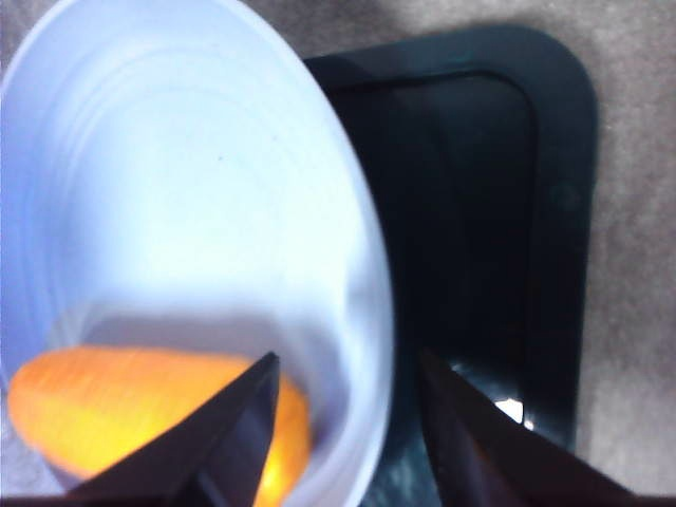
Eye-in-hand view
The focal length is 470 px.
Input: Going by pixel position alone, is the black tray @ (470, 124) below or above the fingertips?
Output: above
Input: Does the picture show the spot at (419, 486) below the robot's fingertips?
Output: yes
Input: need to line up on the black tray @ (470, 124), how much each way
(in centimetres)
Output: 3.1cm right, 5.8cm up
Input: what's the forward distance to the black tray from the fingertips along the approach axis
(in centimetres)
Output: 2.3cm
